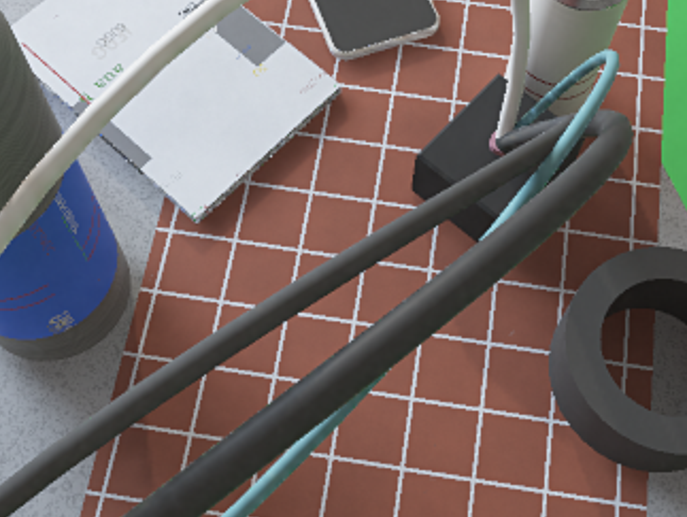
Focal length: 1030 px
Operator: What's the z-distance of the can at <575, 11> from the camera? (Unit: m)
Robot: 0.527 metres
Operator: Tell me if the book at <196, 96> is nearer to the camera than 1.4 metres.
Robot: yes
Operator: Which of pixel <585, 45> and pixel <194, 94> is at the front, depth-wise?
Robot: pixel <585, 45>
Operator: Of pixel <173, 69> and pixel <585, 337>, which is a longer way from the camera?
Robot: pixel <173, 69>
Operator: is pixel <77, 367> closer than 0.2 metres to the camera
Robot: no
Operator: Say the depth of pixel <607, 345>. (Unit: m)
Robot: 0.592 metres
